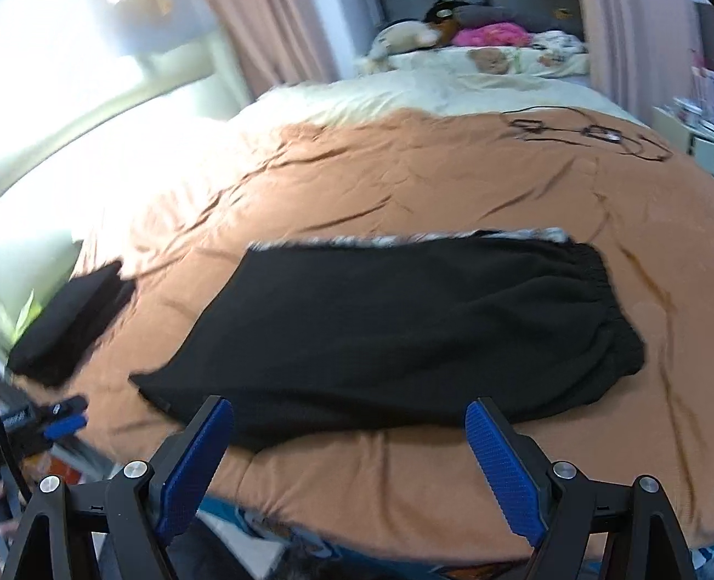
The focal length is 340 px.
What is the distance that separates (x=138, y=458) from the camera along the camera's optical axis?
29.7 centimetres

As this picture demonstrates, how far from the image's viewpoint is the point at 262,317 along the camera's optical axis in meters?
0.418

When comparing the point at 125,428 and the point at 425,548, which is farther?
the point at 125,428

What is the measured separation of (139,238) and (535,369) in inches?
34.90

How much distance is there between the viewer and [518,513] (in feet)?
0.203

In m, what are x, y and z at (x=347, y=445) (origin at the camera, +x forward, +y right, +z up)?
(0.274, -0.008, -0.132)

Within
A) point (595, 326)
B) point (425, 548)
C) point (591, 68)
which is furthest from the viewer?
point (591, 68)

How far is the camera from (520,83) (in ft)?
3.444

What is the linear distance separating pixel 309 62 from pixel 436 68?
623 millimetres

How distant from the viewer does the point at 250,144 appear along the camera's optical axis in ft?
3.402

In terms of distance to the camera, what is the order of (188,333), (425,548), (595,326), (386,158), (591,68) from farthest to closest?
(591,68)
(386,158)
(188,333)
(595,326)
(425,548)

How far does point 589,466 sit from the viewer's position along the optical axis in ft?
0.641

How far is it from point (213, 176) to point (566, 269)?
0.919 metres

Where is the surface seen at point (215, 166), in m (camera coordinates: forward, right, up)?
(0.939, -0.427, 0.382)

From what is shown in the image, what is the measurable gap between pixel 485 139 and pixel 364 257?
0.485m

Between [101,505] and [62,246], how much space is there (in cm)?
127.8

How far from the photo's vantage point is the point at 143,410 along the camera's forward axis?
35.6 centimetres

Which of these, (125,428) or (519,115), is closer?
(125,428)

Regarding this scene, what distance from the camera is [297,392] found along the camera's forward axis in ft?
1.026

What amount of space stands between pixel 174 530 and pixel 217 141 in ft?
3.958

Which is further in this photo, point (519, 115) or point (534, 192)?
point (519, 115)

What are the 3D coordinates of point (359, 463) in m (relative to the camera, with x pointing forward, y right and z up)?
(0.257, 0.003, -0.142)

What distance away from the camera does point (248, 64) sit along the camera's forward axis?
1492 millimetres
